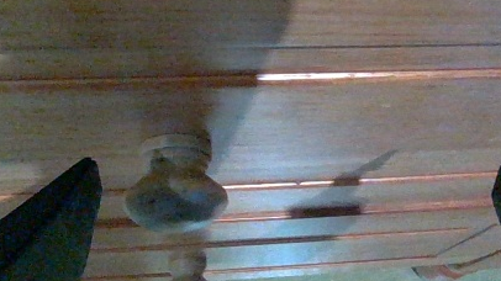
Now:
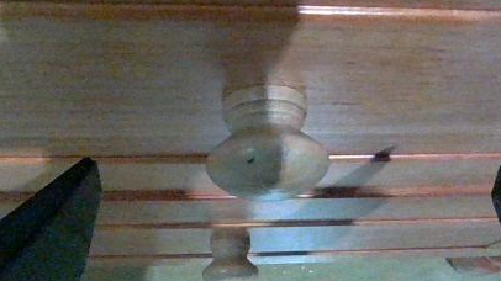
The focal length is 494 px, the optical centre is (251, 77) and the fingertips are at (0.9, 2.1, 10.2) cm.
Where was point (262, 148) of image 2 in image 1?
[161, 189]
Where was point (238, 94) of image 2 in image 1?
[150, 141]
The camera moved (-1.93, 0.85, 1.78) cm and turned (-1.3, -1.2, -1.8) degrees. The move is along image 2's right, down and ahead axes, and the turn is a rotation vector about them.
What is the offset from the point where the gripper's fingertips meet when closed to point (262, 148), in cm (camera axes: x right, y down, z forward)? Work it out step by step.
In image 1: (161, 189)
Lens distortion: small
Corrected for the turn = (161, 189) rotated by (1.3, 1.2, 1.8) degrees = (169, 174)
Shift in x = 169 - 262 = -93 px
Pixels from centre = 169 - 251 = -82 px
Depth = (focal length * move right - pixels from centre * move ahead) / shift = (494 * (-1.93) - (-82) * 1.78) / (-93) = (-953.42 - (-145.96)) / (-93) = -807.46 / (-93) = 8.7 cm
Right of the camera = (x - centre x) * depth / focal length = (262 - 251) * 8.7 / 494 = 0.2 cm
Down from the camera = (y - centre y) * depth / focal length = (148 - 77) * 8.7 / 494 = 1.3 cm
Offset = (right, down, depth) - fingertips = (0.2, 1.3, 8.7) - (0.9, 2.1, 10.2) = (-0.7, -0.8, -1.5) cm
Is that point where the fingertips would close? maybe
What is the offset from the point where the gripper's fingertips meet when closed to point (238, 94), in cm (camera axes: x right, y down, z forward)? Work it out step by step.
In image 1: (150, 141)
Lens distortion: small
Corrected for the turn = (150, 141) rotated by (1.3, 1.2, 1.8) degrees = (159, 126)
Shift in x = 159 - 238 = -79 px
Pixels from centre = 159 - 251 = -92 px
Depth = (focal length * move right - pixels from centre * move ahead) / shift = (494 * (-1.93) - (-92) * 1.78) / (-79) = (-953.42 - (-163.76)) / (-79) = -789.66 / (-79) = 10.0 cm
Right of the camera = (x - centre x) * depth / focal length = (238 - 251) * 10.0 / 494 = -0.3 cm
Down from the camera = (y - centre y) * depth / focal length = (94 - 77) * 10.0 / 494 = 0.3 cm
Offset = (right, down, depth) - fingertips = (-0.3, 0.3, 10.0) - (0.9, 2.1, 10.2) = (-1.2, -1.8, -0.2) cm
Is that point where the fingertips would close? maybe
